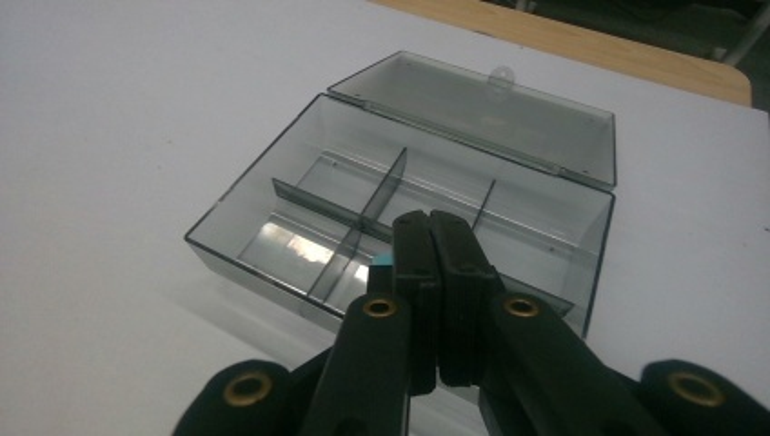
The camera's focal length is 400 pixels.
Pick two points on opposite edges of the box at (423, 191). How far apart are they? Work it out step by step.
Physical size: about 20.0 cm
Endpoints: (232, 186), (612, 197)
Size in the image = sqrt((612 - 232)^2 + (197 - 186)^2) = 380 px
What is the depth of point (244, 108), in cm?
30.9
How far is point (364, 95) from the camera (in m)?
0.31
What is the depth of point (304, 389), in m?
0.06
